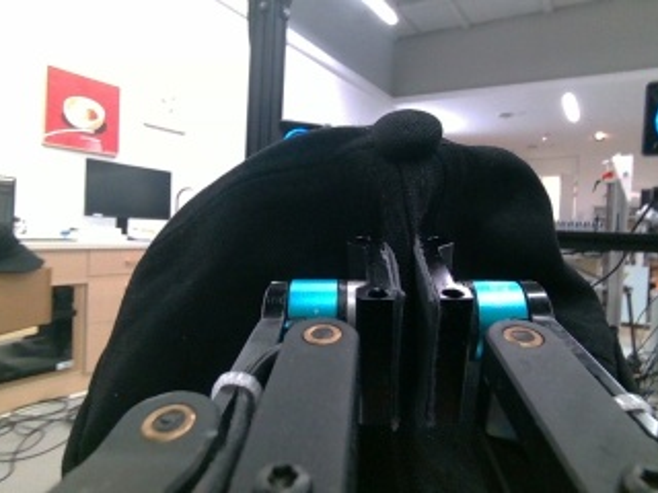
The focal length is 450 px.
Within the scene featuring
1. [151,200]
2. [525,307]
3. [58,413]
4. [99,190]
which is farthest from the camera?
[151,200]

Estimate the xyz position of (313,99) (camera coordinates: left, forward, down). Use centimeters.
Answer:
(15.4, 468.4, -153.9)

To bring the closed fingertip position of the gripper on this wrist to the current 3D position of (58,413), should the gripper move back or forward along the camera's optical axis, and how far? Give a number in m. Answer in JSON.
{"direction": "forward", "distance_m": 2.199}

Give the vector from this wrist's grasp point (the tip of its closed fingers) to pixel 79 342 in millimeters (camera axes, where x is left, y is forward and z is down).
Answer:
(1441, 2512, 540)

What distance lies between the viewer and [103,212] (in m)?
3.048

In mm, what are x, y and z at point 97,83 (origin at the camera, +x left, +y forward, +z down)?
(1572, 3118, -1116)

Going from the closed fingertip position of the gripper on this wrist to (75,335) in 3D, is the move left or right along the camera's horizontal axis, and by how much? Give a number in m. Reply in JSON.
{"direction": "left", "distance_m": 1.458}

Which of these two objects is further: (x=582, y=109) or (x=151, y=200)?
(x=582, y=109)

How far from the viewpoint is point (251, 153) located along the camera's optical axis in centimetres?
134.6

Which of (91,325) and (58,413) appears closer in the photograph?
(58,413)

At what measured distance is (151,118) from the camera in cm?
342.1

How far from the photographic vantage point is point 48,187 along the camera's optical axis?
9.284 feet

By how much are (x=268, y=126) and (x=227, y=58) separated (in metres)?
2.975

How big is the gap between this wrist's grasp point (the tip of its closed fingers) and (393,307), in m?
0.031

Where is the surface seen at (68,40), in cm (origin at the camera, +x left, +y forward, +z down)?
(168.3, 297.3, -134.2)

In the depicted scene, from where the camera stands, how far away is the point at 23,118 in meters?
2.777

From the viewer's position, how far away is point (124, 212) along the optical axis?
3168 millimetres

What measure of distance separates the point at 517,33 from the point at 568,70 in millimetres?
719

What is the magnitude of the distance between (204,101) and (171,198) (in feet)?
2.932

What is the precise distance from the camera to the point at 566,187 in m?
5.018

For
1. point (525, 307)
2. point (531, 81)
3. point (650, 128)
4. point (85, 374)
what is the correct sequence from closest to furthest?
point (525, 307), point (650, 128), point (85, 374), point (531, 81)

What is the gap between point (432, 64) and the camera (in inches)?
210.24

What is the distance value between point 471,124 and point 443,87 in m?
0.650

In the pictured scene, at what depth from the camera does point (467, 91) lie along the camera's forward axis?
5128mm

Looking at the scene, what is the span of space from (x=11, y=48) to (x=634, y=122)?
5.496m

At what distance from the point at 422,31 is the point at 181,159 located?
3466 millimetres

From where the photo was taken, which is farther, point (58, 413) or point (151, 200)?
point (151, 200)
